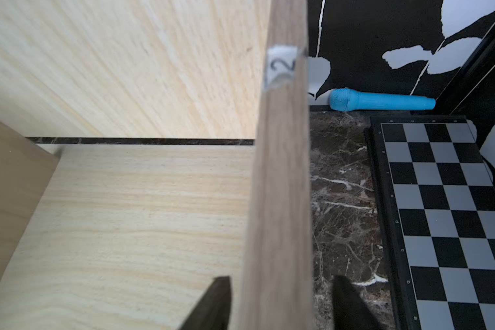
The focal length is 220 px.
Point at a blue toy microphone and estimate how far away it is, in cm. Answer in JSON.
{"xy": [347, 99], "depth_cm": 46.9}
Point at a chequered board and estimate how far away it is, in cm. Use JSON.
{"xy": [469, 292], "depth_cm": 29.9}
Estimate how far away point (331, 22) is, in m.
0.362
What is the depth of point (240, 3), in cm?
9.7
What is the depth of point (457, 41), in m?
0.382
